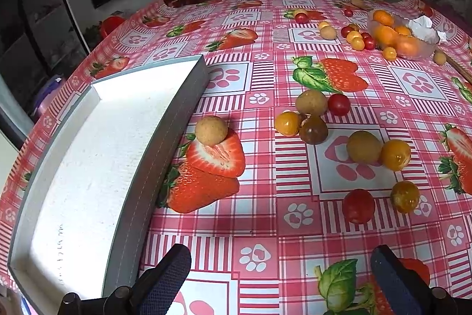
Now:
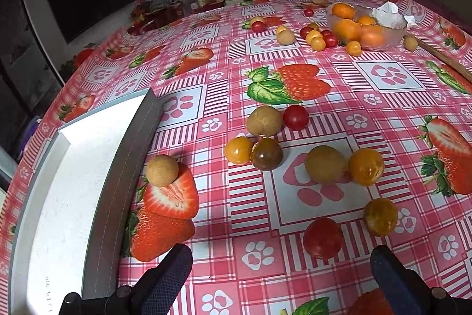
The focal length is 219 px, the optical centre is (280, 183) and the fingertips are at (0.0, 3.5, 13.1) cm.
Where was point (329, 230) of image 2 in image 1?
[364, 200]
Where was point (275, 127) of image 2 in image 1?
[321, 109]
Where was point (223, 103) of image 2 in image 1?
[270, 82]
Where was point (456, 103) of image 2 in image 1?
out of view
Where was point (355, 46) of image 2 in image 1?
[391, 52]
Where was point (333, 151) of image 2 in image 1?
[372, 137]
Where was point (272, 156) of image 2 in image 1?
[319, 133]
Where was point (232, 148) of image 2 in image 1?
[283, 120]
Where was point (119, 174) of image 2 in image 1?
[166, 130]
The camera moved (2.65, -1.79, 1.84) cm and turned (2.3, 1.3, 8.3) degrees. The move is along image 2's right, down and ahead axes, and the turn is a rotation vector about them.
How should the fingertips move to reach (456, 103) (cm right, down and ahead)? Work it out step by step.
Same point in image 1: out of view, so can't triangulate
Depth by eye ≈ 18.9 cm
Right of the camera ≈ 21.7 cm
Down from the camera ≈ -9.9 cm
From the fingertips = (right, down, depth) - fingertips = (21.7, -9.9, 18.9) - (0.0, 3.5, 13.1) = (21.7, -13.4, 5.8) cm
Between the fingers? no
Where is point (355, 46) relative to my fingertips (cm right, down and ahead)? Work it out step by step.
Same point in image 1: (391, 52)
Lens distortion: too large to triangulate
Depth by eye ≈ 22.8 cm
Right of the camera ≈ 9.6 cm
Down from the camera ≈ -17.5 cm
From the fingertips = (right, down, depth) - fingertips = (9.6, -17.5, 22.8) - (0.0, 3.5, 13.1) = (9.6, -21.0, 9.7) cm
Between the fingers? no
